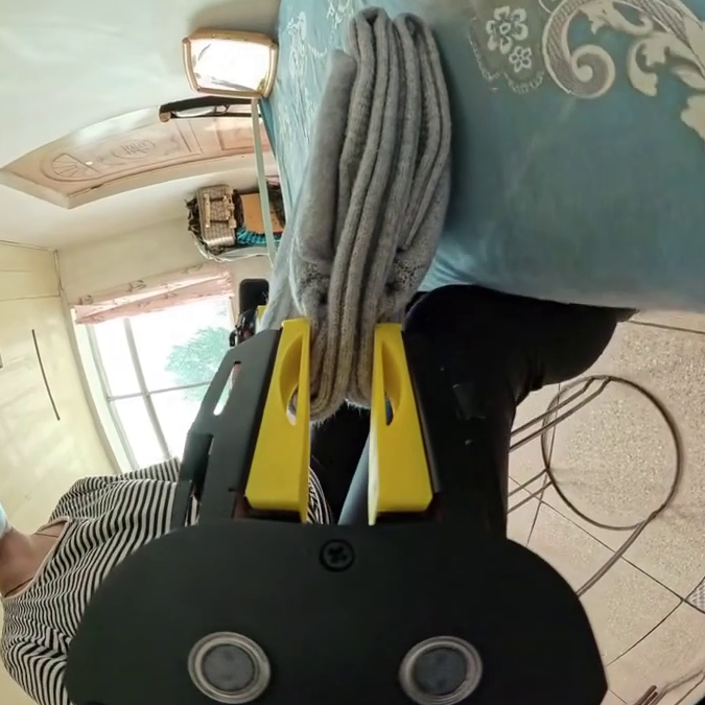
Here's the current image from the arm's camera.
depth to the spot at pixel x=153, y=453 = 3.54 m
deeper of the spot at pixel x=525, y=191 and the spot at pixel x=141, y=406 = The spot at pixel x=141, y=406
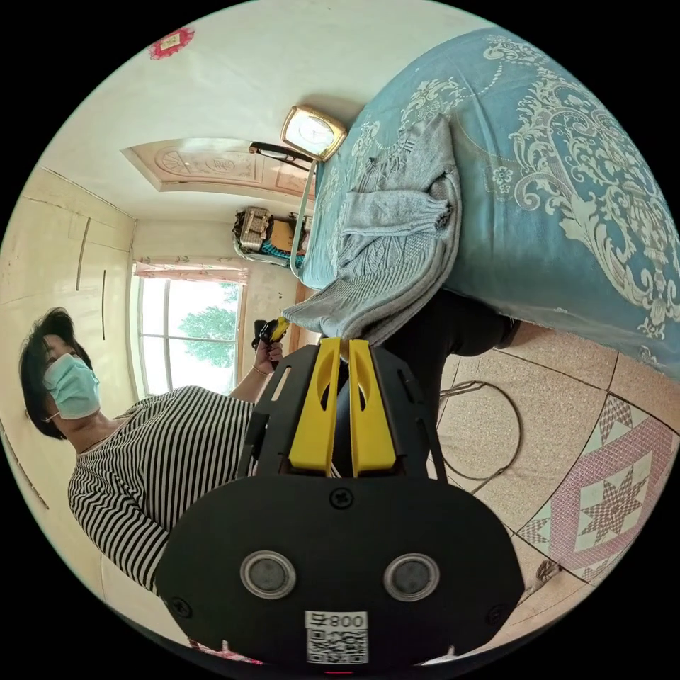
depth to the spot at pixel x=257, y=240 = 2.15 m
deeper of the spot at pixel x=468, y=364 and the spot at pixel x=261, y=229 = The spot at pixel x=261, y=229
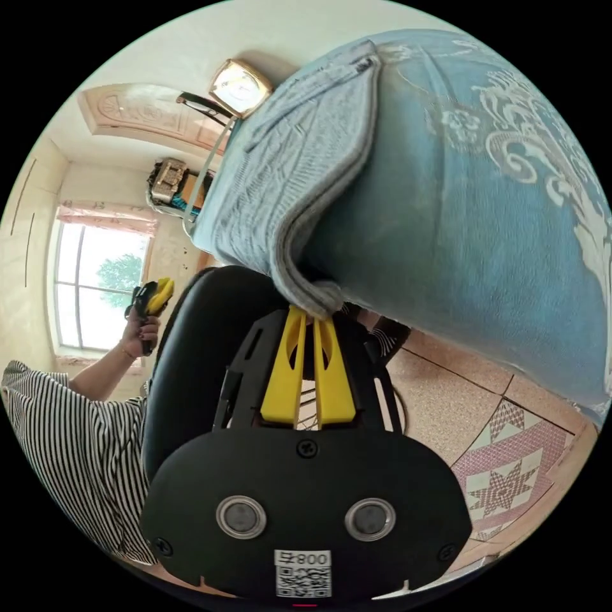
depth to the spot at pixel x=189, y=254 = 2.55 m
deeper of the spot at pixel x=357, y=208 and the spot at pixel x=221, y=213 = The spot at pixel x=221, y=213
